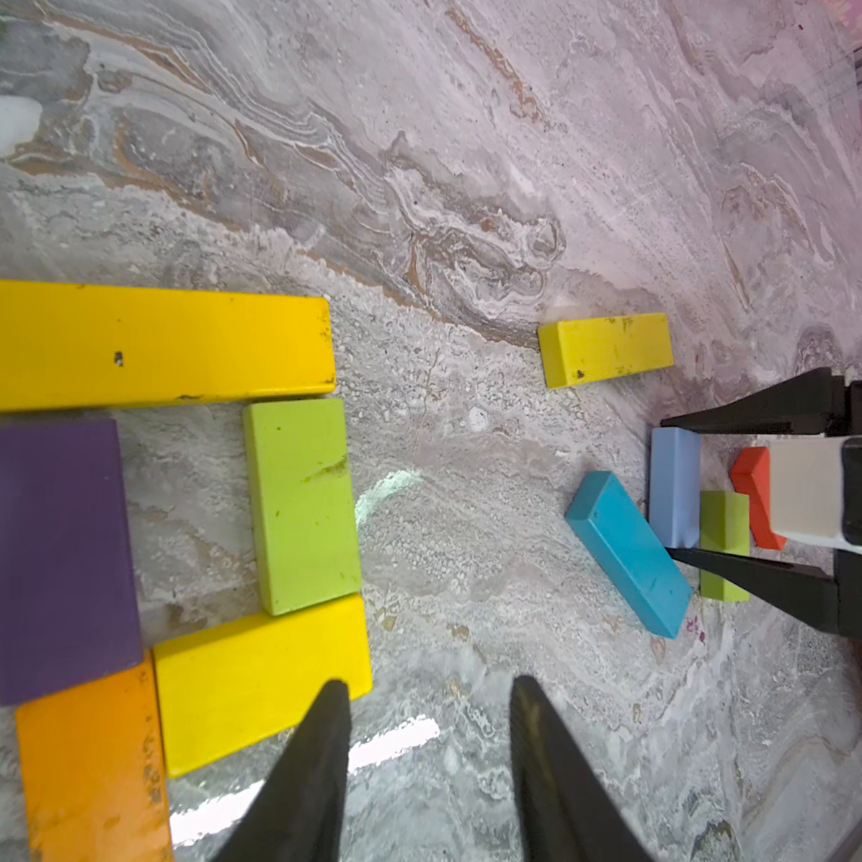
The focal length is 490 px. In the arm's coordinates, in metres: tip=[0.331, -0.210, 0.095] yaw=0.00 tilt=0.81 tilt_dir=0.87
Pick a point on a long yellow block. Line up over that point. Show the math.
Long yellow block: at (592, 349)
Going straight down, the gripper lands at: (311, 623)
Error right in the picture ≈ 0.137 m
Error up in the picture ≈ 0.100 m
Picture right, in the arm's axes = (cos(yaw), sin(yaw)) = (cos(0.00), sin(0.00)) = (1.000, 0.000)
Picture up, in the arm's axes = (-sin(yaw), cos(yaw)) = (0.000, 1.000)
Move = error right × picture right + error up × picture up = 0.137 × (1.000, 0.000) + 0.100 × (0.000, 1.000) = (0.137, 0.100) m
Target = tip + move = (0.331, -0.210) + (0.137, 0.100) = (0.468, -0.110) m
Length of the move = √(0.137² + 0.100²) = 0.170 m
Already lined up (within 0.02 m)? 0.170 ≥ 0.02, so no
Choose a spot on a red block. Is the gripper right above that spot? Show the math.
Red block: at (751, 466)
Going straight down, the gripper lands at: (311, 623)
Error right in the picture ≈ 0.292 m
Error up in the picture ≈ 0.050 m
Picture right, in the arm's axes = (cos(yaw), sin(yaw)) = (cos(0.00), sin(0.00)) = (1.000, 0.000)
Picture up, in the arm's axes = (-sin(yaw), cos(yaw)) = (0.000, 1.000)
Move = error right × picture right + error up × picture up = 0.292 × (1.000, 0.000) + 0.050 × (0.000, 1.000) = (0.292, 0.050) m
Target = tip + move = (0.331, -0.210) + (0.292, 0.050) = (0.623, -0.160) m
Length of the move = √(0.292² + 0.050²) = 0.296 m
Lined up (within 0.02 m)? 0.296 ≥ 0.02, so no
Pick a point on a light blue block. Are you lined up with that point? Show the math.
Light blue block: at (674, 458)
Going straight down, the gripper lands at: (311, 623)
Error right in the picture ≈ 0.199 m
Error up in the picture ≈ 0.053 m
Picture right, in the arm's axes = (cos(yaw), sin(yaw)) = (cos(0.00), sin(0.00)) = (1.000, 0.000)
Picture up, in the arm's axes = (-sin(yaw), cos(yaw)) = (0.000, 1.000)
Move = error right × picture right + error up × picture up = 0.199 × (1.000, 0.000) + 0.053 × (0.000, 1.000) = (0.199, 0.053) m
Target = tip + move = (0.331, -0.210) + (0.199, 0.053) = (0.530, -0.157) m
Length of the move = √(0.199² + 0.053²) = 0.206 m
Lined up (within 0.02 m)? 0.206 ≥ 0.02, so no
